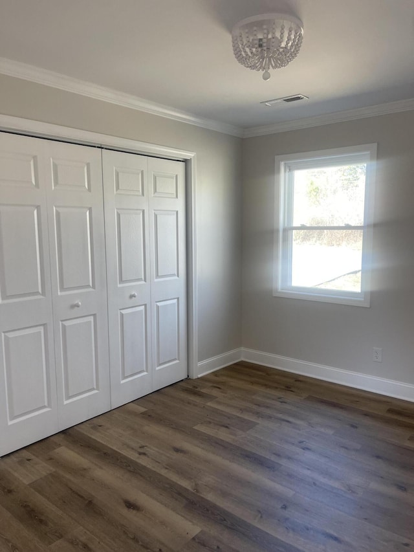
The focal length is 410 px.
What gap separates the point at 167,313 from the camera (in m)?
3.70

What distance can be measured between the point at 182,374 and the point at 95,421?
1.04 m

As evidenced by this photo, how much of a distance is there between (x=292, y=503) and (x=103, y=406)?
165 centimetres

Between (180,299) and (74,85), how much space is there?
1.95 metres

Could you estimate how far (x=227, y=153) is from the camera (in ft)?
13.4

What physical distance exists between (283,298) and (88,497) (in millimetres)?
2554

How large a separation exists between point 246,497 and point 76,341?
1571 millimetres

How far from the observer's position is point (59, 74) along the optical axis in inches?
104

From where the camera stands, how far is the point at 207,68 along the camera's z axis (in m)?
2.55

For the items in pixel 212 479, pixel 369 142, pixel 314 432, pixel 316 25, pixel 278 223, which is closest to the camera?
pixel 316 25

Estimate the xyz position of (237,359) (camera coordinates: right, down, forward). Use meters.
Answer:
(0.34, 0.92, 4.49)

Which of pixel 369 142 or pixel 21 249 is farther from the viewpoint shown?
pixel 369 142

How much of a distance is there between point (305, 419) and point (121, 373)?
1490 mm

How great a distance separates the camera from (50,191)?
273cm

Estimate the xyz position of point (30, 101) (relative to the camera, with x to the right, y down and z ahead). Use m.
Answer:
(-1.11, -1.09, 2.57)

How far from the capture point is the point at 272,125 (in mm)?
3971

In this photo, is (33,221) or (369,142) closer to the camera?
(33,221)

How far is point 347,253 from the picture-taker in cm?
371

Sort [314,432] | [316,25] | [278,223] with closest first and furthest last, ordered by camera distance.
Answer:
[316,25]
[314,432]
[278,223]

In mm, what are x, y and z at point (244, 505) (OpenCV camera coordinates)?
(200, 1213, 2168)

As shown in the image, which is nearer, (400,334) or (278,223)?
(400,334)

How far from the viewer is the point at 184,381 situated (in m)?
3.89

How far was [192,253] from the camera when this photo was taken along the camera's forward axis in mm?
3791
